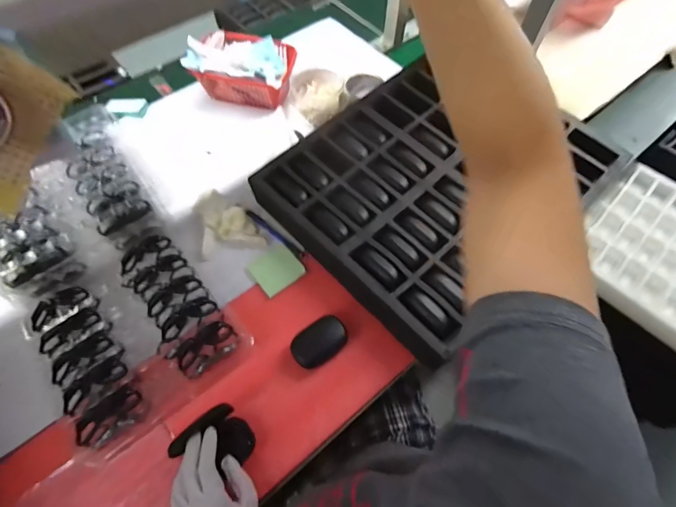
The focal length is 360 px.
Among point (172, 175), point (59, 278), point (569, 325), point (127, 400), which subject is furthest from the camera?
point (172, 175)

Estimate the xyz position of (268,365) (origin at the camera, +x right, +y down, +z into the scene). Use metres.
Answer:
(-0.107, 0.173, 0.554)

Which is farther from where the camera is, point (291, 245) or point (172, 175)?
point (172, 175)

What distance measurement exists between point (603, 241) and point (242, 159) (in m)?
0.86

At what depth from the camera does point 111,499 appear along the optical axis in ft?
1.54

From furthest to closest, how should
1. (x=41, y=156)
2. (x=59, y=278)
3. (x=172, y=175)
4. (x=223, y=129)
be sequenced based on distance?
(x=223, y=129), (x=172, y=175), (x=59, y=278), (x=41, y=156)

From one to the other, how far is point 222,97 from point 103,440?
69.4 centimetres

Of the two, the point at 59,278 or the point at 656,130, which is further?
the point at 656,130

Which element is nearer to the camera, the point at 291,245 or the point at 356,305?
the point at 356,305

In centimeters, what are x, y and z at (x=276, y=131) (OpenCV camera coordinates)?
(-13.7, -27.1, 79.7)

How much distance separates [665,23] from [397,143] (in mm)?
940

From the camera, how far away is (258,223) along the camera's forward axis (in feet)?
2.19

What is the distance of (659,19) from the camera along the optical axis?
98.8cm

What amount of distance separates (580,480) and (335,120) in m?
0.66

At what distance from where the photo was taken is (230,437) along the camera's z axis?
47.3 centimetres

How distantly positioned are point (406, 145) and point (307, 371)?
427mm

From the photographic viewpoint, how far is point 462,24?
0.25 metres

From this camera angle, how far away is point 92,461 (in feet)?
1.54

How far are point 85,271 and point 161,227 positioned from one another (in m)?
0.13

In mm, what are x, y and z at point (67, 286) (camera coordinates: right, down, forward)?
(-426, 52, 569)

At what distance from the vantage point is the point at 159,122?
789 millimetres

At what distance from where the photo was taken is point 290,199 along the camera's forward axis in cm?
62.2

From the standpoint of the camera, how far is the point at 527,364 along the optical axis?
18.8 cm
